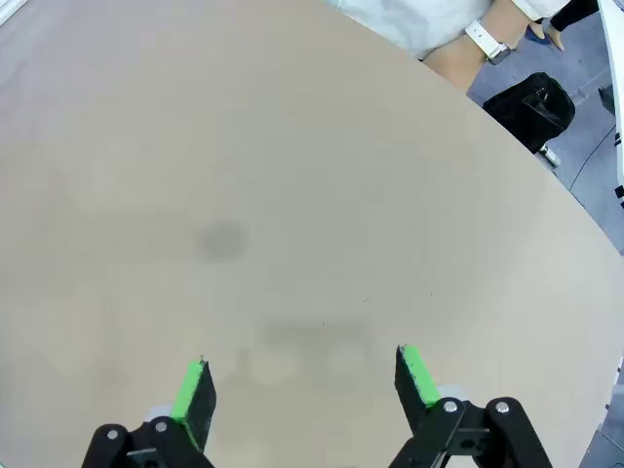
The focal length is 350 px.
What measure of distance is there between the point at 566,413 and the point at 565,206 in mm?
233

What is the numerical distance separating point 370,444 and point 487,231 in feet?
0.688

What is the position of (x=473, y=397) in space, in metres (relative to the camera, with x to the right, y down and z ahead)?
(0.139, 0.135, 0.263)

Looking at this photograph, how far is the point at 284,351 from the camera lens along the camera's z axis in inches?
9.64

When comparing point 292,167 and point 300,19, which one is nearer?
point 292,167

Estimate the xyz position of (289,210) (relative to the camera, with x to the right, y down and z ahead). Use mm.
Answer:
(-18, -23, 267)

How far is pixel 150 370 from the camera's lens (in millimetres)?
225

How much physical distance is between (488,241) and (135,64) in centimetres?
36.4

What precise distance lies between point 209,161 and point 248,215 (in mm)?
54

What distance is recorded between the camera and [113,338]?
22.4 centimetres

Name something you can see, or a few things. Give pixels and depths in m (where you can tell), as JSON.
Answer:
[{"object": "black bag", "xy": [531, 102]}, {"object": "watch", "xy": [485, 39], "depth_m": 0.420}]

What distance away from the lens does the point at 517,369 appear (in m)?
0.276

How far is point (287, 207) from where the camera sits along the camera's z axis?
267 mm

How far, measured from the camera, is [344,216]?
0.274 metres

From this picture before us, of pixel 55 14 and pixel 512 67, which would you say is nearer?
pixel 55 14

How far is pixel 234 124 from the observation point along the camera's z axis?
273 millimetres

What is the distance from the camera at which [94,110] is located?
0.254 m

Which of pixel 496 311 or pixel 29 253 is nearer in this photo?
pixel 29 253
